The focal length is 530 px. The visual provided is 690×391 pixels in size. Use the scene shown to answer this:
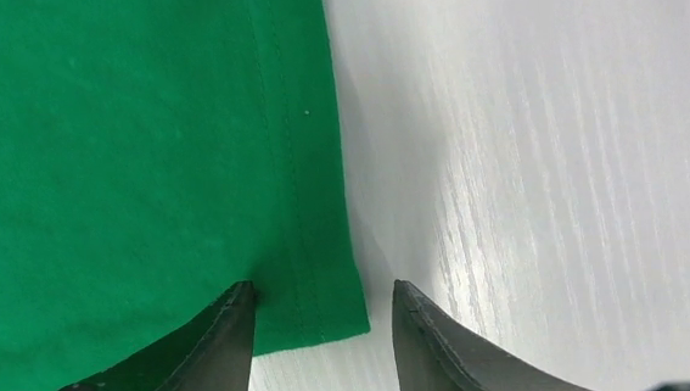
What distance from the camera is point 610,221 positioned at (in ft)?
0.496

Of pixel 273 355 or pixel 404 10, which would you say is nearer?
pixel 404 10

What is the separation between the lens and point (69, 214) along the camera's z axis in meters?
0.150

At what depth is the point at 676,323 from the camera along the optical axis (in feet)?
0.519

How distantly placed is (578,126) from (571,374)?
3.00 inches

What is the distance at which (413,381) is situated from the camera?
4.15 inches

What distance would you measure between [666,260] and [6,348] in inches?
7.98

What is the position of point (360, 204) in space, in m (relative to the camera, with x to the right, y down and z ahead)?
(0.004, 0.003, 0.150)

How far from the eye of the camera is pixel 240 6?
0.457 feet

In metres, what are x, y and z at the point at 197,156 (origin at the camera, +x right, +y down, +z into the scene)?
(-0.041, -0.011, 0.147)

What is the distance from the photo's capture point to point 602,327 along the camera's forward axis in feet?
0.519

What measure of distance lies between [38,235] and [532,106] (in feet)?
0.477

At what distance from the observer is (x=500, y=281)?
155 mm

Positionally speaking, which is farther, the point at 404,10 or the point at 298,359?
the point at 298,359

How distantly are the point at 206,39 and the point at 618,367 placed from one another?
0.155 m

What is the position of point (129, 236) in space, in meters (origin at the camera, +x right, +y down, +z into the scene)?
(-0.063, 0.012, 0.152)

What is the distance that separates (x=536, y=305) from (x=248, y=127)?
99mm

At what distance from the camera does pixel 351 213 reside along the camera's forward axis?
0.150 metres

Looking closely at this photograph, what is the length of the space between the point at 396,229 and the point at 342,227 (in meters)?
0.015

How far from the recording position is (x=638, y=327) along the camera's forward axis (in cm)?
15.8
